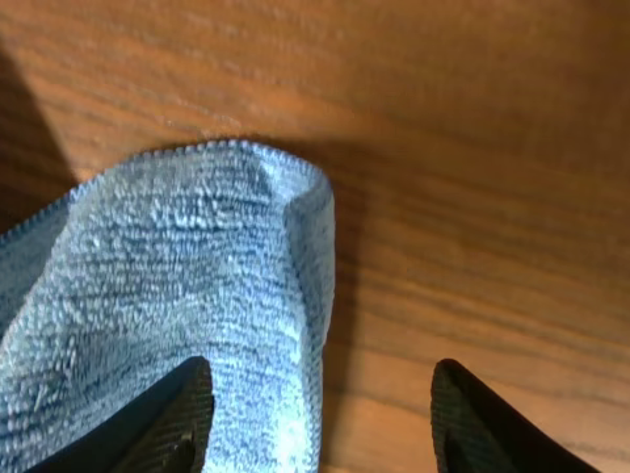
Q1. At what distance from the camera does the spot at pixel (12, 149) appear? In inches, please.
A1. 4.8

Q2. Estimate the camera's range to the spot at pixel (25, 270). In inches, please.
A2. 4.9

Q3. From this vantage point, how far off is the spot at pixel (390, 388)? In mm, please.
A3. 133

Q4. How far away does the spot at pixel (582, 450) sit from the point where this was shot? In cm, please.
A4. 13.7

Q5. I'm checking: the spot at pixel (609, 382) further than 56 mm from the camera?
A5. yes

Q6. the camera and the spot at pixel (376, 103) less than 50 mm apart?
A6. no

